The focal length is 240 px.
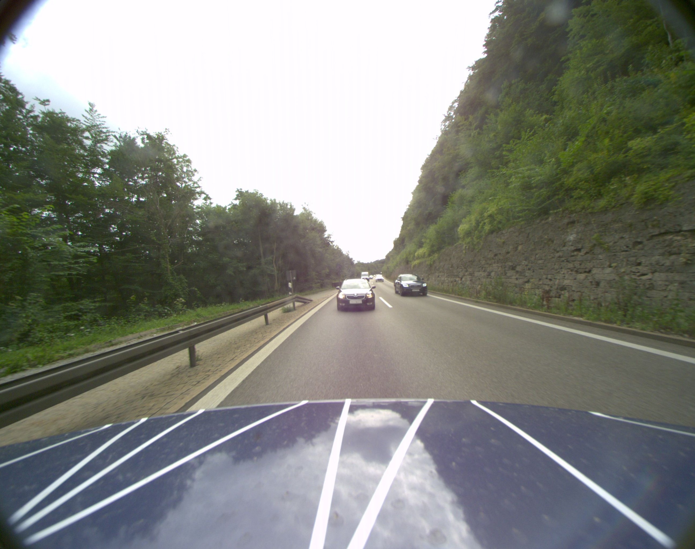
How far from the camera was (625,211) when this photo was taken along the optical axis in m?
7.19

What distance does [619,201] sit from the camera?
7.36 m

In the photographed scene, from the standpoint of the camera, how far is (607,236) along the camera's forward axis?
7.61 metres

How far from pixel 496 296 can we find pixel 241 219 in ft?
75.1

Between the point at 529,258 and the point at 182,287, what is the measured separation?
840 inches

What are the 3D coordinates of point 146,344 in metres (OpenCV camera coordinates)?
(-7.43, 2.46, 8.95)

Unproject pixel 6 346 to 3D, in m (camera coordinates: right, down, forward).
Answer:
(-11.92, 2.41, 8.50)

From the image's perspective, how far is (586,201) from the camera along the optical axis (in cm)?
853

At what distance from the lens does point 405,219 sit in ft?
248

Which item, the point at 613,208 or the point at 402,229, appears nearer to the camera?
the point at 613,208

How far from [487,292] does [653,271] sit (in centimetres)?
656

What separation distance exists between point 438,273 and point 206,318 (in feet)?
62.7

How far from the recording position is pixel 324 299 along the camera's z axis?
19142 millimetres

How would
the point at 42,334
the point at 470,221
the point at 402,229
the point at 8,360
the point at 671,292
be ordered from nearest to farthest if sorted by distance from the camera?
the point at 671,292, the point at 8,360, the point at 42,334, the point at 470,221, the point at 402,229

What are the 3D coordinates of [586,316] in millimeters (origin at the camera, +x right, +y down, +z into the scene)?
(6961, 1144, 7146)

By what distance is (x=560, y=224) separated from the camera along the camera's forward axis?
31.1ft

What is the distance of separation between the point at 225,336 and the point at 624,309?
10.1 m

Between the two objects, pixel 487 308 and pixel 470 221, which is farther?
pixel 470 221

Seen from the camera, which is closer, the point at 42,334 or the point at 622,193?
the point at 622,193

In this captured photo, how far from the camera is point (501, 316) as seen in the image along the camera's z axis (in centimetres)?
896

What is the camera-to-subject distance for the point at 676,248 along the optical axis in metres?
5.91

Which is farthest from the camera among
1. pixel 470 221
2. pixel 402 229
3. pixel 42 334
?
pixel 402 229

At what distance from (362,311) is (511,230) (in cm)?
878
